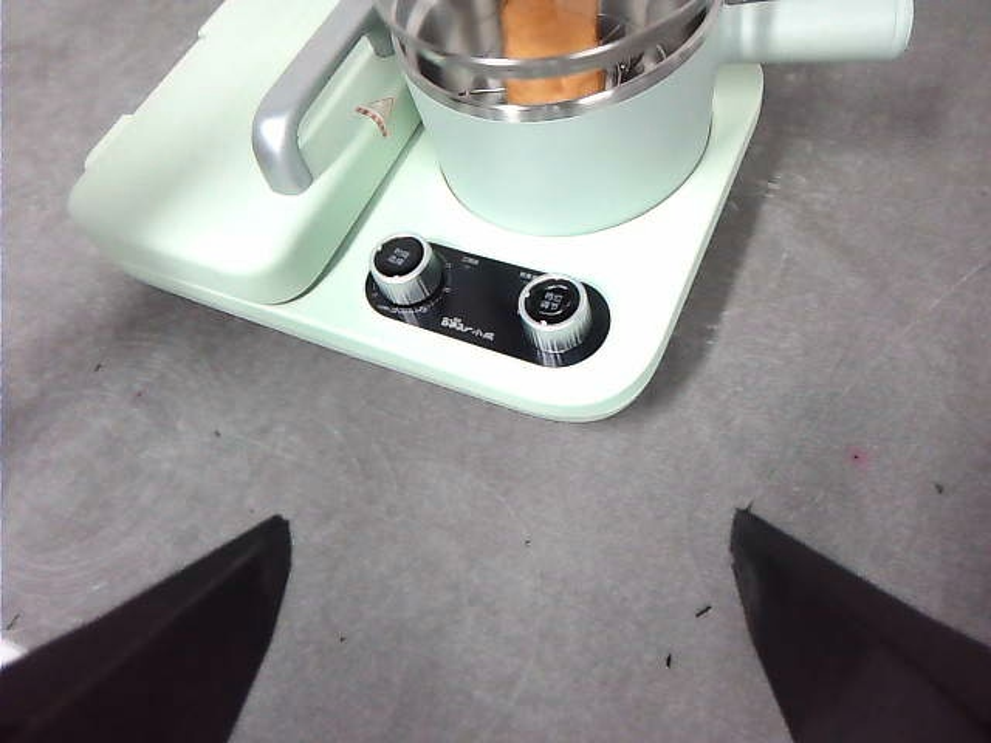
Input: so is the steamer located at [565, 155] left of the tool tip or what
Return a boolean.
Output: False
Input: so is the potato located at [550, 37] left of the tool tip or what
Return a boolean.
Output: False
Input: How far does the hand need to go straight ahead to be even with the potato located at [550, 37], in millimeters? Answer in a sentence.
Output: Along the gripper's pointing direction, the potato located at [550, 37] lies ahead of the fingertips by 253 millimeters.
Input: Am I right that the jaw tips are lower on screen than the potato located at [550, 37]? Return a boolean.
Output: True.
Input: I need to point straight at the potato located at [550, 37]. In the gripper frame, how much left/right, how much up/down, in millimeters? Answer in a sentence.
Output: The alignment correction needed for the potato located at [550, 37] in the end effector's frame is 19 millimeters to the right and 98 millimeters up.
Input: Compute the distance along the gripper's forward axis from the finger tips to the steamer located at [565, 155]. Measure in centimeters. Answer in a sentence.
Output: To be level with the steamer located at [565, 155], the gripper must still advance 23.2 centimeters.
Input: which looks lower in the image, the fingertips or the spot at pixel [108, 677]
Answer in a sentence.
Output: In the image, the spot at pixel [108, 677] appears lower than the fingertips.
